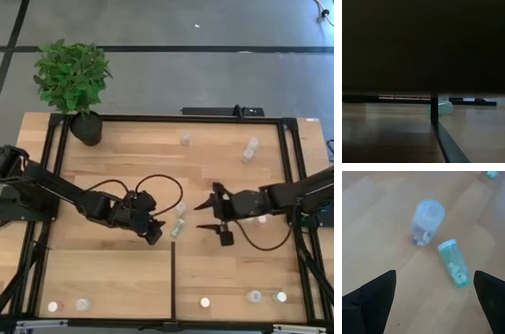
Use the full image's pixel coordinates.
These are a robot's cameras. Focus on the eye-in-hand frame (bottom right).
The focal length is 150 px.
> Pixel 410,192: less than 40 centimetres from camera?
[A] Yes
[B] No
[A] Yes
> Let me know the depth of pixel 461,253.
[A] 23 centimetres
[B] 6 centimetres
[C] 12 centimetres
[A] 23 centimetres
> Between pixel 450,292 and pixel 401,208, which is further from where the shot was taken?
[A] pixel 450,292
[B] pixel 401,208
[B] pixel 401,208
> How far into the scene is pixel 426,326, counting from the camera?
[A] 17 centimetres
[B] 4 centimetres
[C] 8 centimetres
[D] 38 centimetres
[A] 17 centimetres
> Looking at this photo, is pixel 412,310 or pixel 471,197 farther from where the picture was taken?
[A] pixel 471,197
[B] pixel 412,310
[A] pixel 471,197
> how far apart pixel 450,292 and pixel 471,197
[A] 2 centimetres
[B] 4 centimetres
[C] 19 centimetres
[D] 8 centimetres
[C] 19 centimetres
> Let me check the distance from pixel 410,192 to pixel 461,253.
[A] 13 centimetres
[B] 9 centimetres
[A] 13 centimetres
